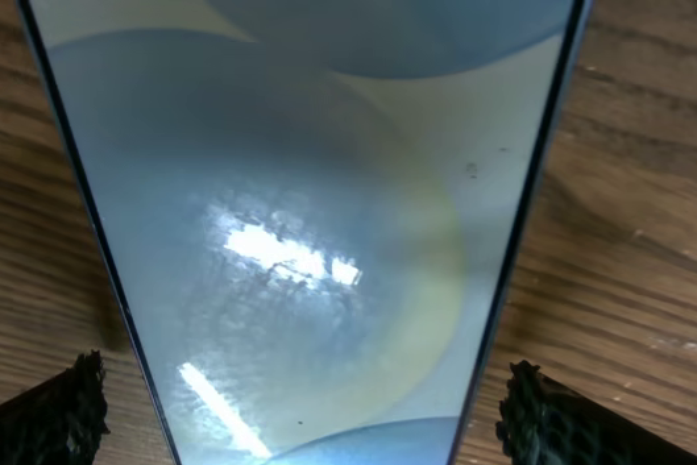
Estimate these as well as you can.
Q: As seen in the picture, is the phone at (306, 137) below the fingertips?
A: no
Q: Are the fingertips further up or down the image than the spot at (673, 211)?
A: down
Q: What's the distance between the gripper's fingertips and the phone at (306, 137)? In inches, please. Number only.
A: 2.2
